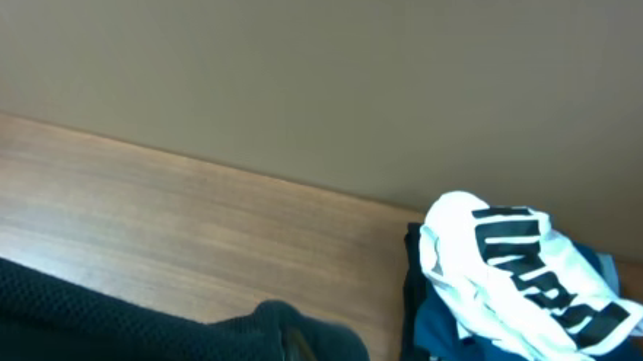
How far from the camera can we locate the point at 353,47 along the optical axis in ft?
2.06

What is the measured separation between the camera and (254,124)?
769 mm

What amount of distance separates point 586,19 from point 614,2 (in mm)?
28

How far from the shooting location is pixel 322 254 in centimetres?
74.0

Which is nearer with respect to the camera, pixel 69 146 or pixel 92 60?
pixel 92 60

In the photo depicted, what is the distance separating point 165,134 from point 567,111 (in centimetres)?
63.0

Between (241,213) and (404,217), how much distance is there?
0.27 meters

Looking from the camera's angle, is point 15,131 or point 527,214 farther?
point 15,131

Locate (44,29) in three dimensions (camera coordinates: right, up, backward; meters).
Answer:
(-0.455, 0.249, -0.728)

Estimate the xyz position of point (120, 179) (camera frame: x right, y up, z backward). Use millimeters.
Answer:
(-358, 1, -809)

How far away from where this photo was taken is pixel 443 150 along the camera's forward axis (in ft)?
2.35

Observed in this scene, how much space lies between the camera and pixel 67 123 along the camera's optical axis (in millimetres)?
883

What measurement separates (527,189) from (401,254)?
0.680 feet

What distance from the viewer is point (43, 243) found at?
69.3cm

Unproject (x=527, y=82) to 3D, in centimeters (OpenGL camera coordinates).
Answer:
(25.1, 12.1, -60.7)

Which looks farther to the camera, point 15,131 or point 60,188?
point 15,131

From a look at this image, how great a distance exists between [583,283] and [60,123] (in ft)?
3.00

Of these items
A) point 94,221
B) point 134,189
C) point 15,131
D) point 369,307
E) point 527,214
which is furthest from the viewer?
point 15,131

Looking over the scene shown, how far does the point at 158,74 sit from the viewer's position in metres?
0.74

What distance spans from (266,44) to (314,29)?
0.07 meters

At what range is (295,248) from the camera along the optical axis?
74.1cm

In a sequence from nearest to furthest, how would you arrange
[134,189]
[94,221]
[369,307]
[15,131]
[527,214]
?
[527,214] < [369,307] < [94,221] < [134,189] < [15,131]

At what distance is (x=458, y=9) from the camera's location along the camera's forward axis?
558 mm
